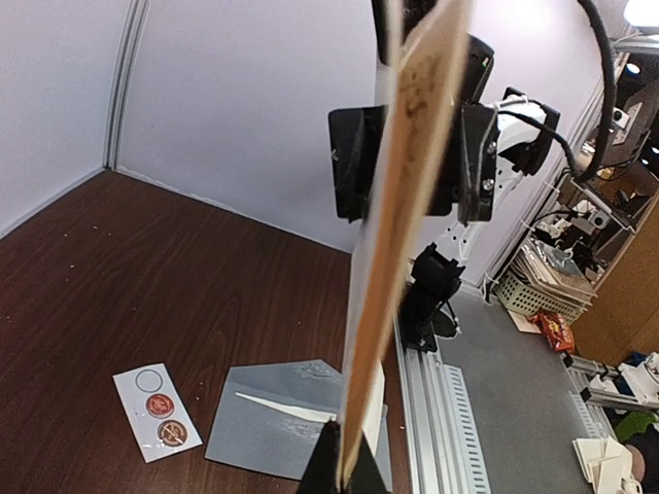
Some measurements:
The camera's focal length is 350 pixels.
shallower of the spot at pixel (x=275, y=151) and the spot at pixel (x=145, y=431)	spot at pixel (x=145, y=431)
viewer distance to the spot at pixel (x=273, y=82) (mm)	641
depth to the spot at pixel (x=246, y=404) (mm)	373
